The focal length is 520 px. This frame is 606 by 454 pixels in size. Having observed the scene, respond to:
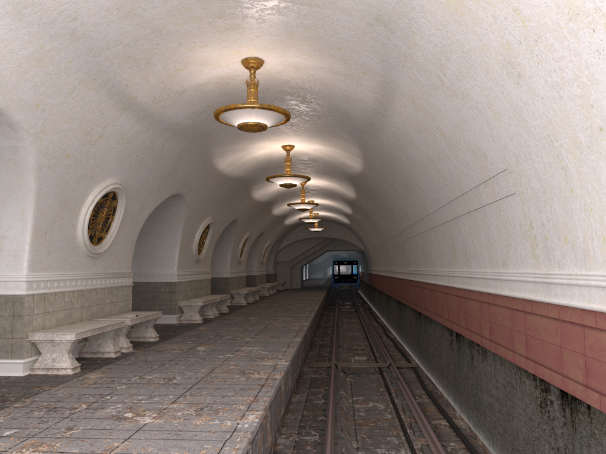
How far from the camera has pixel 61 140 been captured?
6316 mm

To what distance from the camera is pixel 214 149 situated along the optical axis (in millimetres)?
10389

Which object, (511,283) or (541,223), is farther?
(511,283)

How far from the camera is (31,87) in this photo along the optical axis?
17.4 feet

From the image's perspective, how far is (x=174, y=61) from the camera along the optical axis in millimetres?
6491

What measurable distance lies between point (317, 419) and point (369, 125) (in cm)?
464

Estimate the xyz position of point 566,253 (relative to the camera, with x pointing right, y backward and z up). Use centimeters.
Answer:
(202, -403, -21)

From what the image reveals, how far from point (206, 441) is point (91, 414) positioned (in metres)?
1.39

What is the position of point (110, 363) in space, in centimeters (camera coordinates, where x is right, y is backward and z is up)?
(-261, -713, -185)

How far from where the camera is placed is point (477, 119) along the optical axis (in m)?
5.02

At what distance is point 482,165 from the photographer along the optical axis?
18.1 ft

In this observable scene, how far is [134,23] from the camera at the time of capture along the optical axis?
5.42m

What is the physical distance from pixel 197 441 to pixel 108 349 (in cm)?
429

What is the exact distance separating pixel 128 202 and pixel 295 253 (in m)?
23.0

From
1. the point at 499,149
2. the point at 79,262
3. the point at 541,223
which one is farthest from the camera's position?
the point at 79,262

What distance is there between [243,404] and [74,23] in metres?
3.95

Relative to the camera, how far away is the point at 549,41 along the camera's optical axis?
3.29 m

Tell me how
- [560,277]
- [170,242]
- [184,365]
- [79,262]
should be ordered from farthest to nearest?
[170,242]
[79,262]
[184,365]
[560,277]

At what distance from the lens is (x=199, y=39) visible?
6.15 meters

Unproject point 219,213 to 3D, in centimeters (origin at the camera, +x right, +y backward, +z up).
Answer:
(-234, -1468, 37)

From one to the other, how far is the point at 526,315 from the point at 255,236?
1732 cm

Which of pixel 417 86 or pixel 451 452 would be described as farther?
pixel 451 452

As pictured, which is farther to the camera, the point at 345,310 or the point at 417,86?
the point at 345,310
